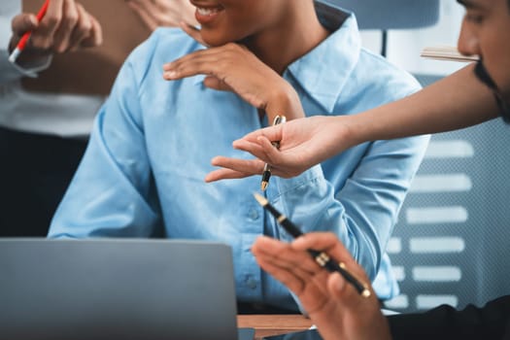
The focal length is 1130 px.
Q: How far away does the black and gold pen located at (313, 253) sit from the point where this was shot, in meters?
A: 1.067
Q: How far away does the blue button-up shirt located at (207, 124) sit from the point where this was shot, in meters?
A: 1.473
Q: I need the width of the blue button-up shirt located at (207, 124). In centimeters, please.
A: 44.7
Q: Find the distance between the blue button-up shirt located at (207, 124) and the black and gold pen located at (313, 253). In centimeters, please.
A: 44.4
